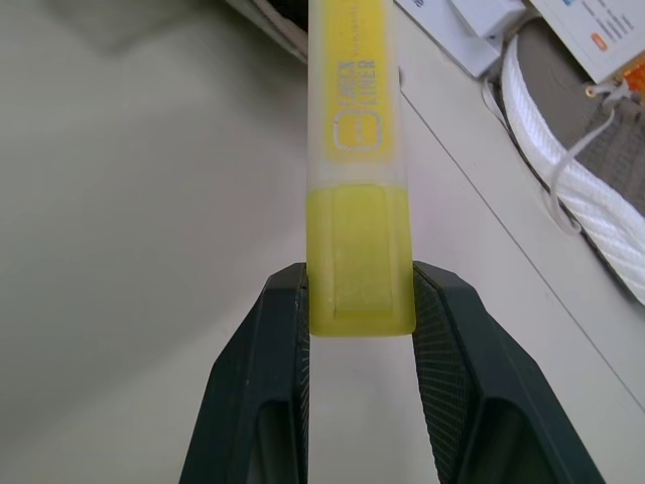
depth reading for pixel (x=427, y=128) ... 0.269 m
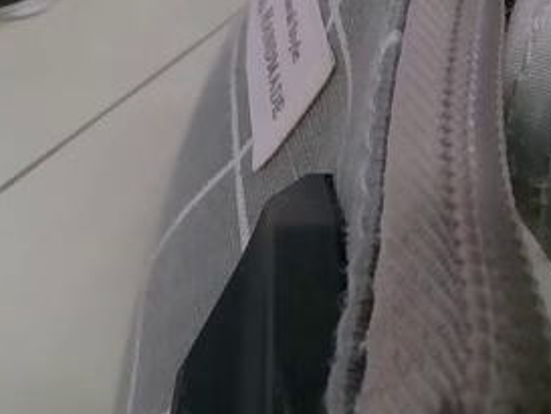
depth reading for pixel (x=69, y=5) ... 0.367 m
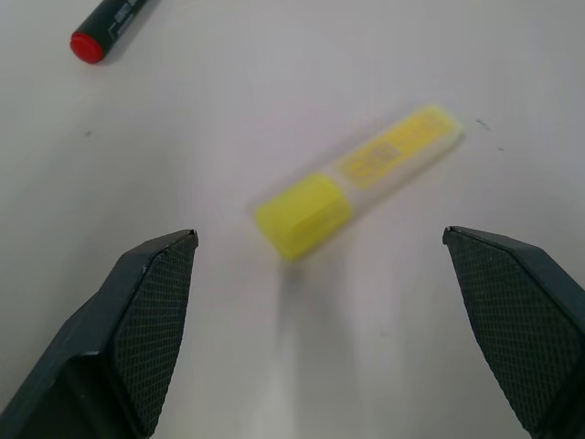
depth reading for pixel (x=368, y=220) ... 0.153 m
